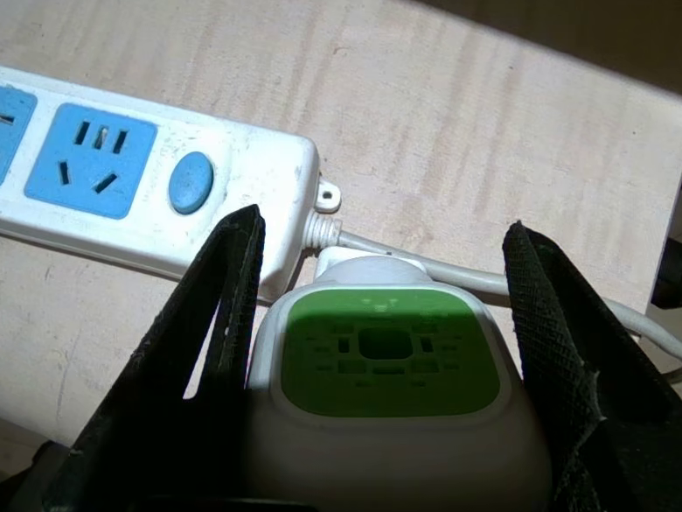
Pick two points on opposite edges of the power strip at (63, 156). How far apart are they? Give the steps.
Real size ≈ 5.3 cm
Opposite edges: (43, 244), (81, 86)
Size in pixels = sqrt((81 - 43)^2 + (244 - 86)^2) = 163 px
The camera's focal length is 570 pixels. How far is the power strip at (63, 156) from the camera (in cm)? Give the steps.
Distance from the camera = focal length * real size / size in pixels = 570 * 5.3 / 163 = 18.5 cm
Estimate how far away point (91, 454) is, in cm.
6.8
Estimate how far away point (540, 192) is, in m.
0.205
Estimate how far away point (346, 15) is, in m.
0.224
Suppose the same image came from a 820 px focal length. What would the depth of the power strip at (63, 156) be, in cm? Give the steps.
Distance from the camera = focal length * real size / size in pixels = 820 * 5.3 / 163 = 26.7 cm
